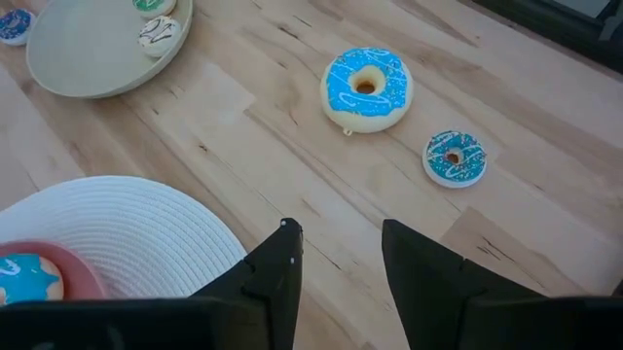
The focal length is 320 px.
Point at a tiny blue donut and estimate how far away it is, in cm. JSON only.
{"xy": [453, 155], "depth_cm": 25.8}
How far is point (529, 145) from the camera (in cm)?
26.5
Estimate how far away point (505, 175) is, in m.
0.259
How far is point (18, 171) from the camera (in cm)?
33.0
